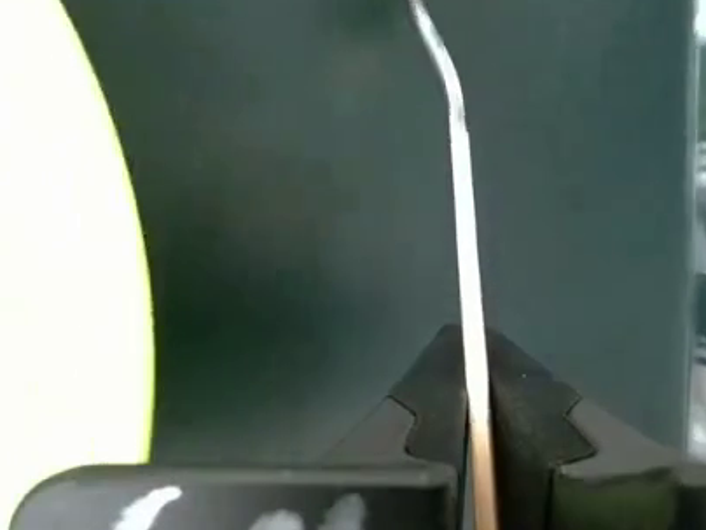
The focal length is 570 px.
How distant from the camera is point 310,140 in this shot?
0.119 metres

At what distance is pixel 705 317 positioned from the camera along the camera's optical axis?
0.156m

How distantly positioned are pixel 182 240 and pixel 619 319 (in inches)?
4.40

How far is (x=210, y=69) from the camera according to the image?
0.369 ft

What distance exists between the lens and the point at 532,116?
13.5 cm

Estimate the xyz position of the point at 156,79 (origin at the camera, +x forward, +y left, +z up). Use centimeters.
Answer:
(11.0, 3.6, 3.5)

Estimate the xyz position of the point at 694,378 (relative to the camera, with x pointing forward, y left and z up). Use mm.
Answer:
(157, -101, -34)

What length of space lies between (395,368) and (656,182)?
9.0 cm

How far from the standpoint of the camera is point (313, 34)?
11.8 centimetres

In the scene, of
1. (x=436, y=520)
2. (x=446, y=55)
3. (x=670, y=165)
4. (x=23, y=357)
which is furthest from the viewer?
(x=670, y=165)

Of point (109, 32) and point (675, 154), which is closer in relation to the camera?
point (109, 32)

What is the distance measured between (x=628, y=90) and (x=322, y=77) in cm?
8.4

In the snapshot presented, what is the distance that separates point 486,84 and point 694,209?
0.076 metres

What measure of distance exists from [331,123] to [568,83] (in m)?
0.064

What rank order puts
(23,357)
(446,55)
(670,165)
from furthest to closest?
(670,165) → (446,55) → (23,357)

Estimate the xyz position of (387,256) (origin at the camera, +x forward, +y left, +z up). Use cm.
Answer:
(12.5, -0.8, 0.2)

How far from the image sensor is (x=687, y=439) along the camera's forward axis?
15.7 centimetres

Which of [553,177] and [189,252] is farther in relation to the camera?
[553,177]

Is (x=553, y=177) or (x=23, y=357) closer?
(x=23, y=357)

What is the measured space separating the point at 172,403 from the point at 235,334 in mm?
17

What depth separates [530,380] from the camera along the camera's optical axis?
0.077 meters

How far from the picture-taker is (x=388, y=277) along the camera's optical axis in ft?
0.413

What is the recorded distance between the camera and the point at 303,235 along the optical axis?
120 mm
